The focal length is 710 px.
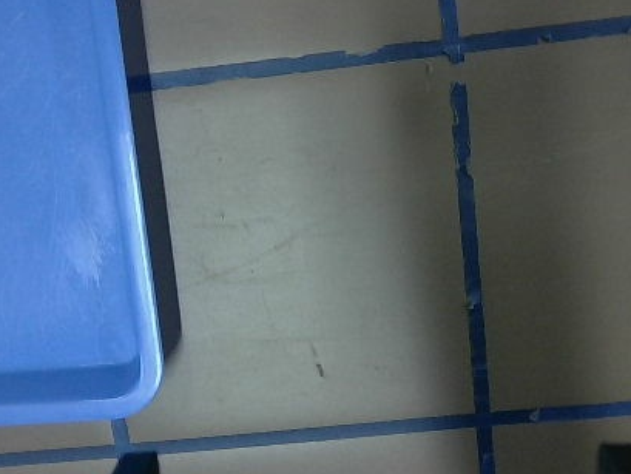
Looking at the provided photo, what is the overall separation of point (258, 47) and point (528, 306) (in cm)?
23.2

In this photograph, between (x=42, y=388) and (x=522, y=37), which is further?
(x=42, y=388)

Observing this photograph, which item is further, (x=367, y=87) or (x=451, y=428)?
(x=451, y=428)

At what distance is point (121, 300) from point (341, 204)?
0.153 metres

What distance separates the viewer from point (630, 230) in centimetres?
43.7

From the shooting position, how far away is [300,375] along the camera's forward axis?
0.469 metres

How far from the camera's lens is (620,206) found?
43.4 centimetres

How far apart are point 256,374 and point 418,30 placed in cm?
24.0

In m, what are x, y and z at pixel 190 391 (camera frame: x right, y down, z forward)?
(-0.082, 0.101, 0.475)

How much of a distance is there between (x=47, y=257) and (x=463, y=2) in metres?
0.300

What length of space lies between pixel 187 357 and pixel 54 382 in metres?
0.085

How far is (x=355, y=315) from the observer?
1.501 feet

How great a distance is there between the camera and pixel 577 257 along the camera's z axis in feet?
1.451

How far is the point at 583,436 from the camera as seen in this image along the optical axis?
47.1cm

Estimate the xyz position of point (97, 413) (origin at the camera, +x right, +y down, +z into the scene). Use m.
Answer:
(-0.134, 0.108, 0.445)

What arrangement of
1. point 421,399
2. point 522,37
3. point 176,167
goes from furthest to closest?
point 421,399 > point 176,167 > point 522,37

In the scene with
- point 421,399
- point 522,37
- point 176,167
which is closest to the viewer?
point 522,37

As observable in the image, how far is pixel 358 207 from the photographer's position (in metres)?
0.441

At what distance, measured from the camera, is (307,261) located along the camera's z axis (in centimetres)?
45.1

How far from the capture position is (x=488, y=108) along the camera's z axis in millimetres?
423

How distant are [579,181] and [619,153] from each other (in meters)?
0.028

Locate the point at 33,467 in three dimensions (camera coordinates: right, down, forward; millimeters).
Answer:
(-192, 156, 494)

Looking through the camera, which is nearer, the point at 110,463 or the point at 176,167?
the point at 176,167
